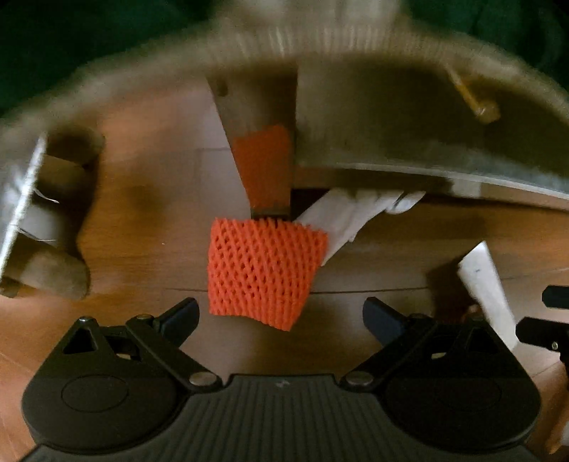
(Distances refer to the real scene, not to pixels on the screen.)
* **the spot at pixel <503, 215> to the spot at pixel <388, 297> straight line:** 18.9 centimeters.
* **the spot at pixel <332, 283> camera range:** 22.9 centimeters.
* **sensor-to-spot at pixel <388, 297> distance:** 22.3 centimeters.
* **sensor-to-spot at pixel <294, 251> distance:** 22.8 centimeters.
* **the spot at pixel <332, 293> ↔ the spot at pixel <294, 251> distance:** 5.0 centimeters.
